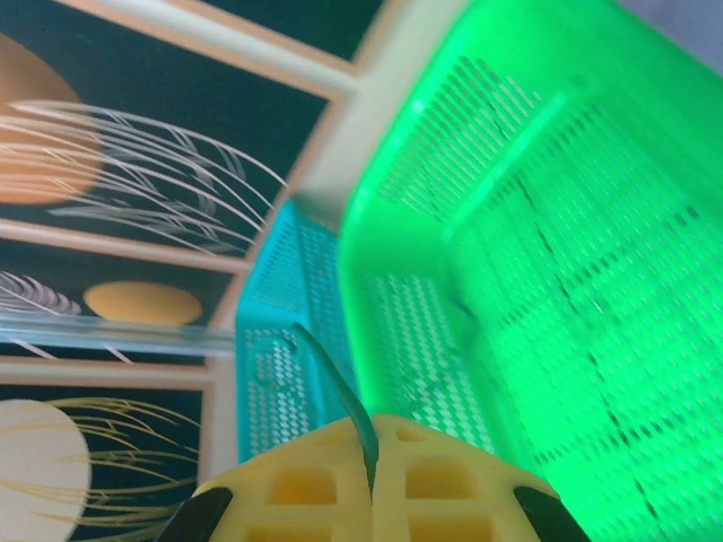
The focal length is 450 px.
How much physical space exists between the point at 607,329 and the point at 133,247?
0.575 m

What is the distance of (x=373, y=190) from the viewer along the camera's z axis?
381mm

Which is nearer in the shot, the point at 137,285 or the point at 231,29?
the point at 231,29

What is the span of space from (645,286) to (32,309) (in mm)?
839

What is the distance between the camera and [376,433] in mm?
81

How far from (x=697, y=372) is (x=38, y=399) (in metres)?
0.848

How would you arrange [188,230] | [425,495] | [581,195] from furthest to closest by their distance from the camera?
[188,230] > [581,195] > [425,495]

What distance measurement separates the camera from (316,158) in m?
0.503

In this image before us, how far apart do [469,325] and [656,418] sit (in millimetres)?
155

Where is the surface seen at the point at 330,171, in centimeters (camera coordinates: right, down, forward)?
(-3.6, -12.2, 52.2)

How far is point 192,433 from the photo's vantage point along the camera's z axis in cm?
78.7

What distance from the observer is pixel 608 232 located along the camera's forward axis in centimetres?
27.8

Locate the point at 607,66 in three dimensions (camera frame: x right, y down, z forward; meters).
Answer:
(0.114, -0.097, 0.204)

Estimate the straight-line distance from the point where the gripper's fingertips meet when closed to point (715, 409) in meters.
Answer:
0.213

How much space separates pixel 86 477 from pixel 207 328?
0.988ft

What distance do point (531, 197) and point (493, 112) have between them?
70 mm

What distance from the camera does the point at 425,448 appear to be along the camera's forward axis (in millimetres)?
75

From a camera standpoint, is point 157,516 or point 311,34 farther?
point 157,516

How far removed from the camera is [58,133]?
43.4cm

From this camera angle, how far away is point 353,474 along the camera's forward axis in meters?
0.068

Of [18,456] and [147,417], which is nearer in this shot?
[18,456]

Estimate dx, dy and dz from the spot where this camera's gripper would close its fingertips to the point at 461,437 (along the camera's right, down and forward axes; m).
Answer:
(0.069, 0.080, 0.221)

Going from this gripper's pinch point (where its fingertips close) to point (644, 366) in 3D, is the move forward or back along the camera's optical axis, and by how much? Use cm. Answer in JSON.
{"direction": "forward", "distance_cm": 15.4}

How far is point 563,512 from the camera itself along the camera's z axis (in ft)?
0.189

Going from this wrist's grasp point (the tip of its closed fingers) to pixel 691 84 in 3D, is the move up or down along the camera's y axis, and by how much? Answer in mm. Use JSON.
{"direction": "up", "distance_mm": 103}

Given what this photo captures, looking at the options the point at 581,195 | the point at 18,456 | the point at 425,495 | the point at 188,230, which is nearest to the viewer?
the point at 425,495

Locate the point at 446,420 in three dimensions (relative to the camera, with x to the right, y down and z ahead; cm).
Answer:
(6.2, 10.4, 32.0)
